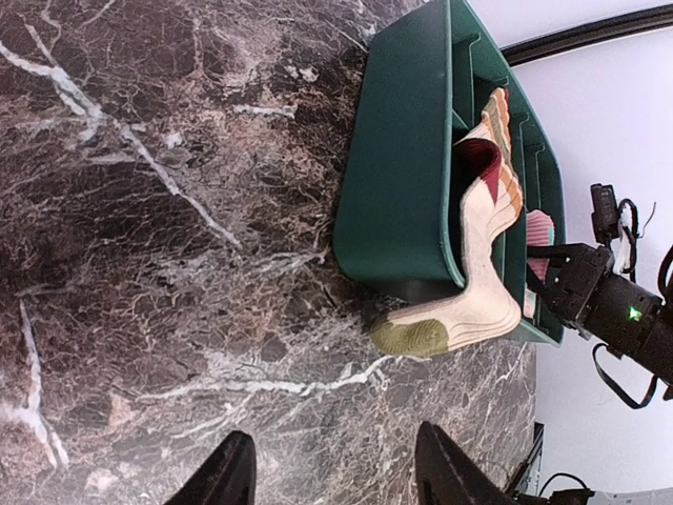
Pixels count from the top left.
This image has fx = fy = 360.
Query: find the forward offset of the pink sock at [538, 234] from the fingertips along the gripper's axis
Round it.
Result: 23 cm
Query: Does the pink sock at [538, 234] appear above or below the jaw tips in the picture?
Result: above
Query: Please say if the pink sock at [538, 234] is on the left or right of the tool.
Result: right
